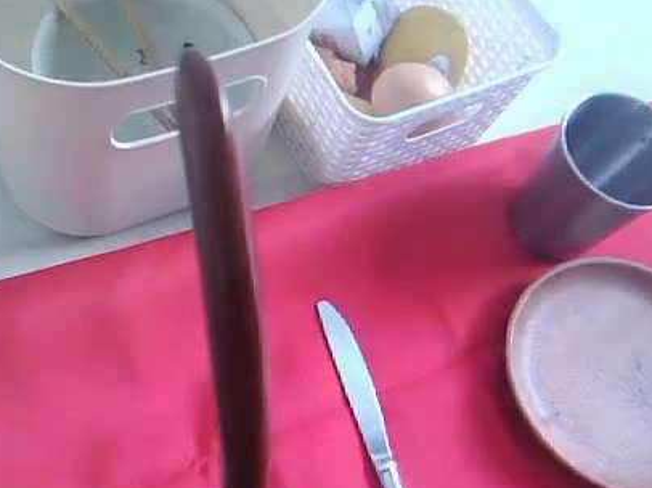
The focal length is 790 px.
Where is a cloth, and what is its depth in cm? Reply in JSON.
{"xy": [0, 439], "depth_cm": 39.4}
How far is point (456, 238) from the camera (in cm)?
49.3
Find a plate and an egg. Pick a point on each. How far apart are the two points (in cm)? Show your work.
Plate: at (625, 373), depth ≈ 47.0 cm
Egg: at (403, 85), depth ≈ 45.6 cm
Offset in the image plane ≈ 21.3 cm
Depth offset = 47.0 - 45.6 = 1.4 cm
Distance = sqrt(offset in the image plane^2 + depth offset^2) = sqrt(21.3^2 + 1.4^2) = 21.3 cm
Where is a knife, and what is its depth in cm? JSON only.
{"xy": [347, 357], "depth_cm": 45.2}
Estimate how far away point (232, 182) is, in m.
0.09
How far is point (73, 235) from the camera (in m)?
0.46
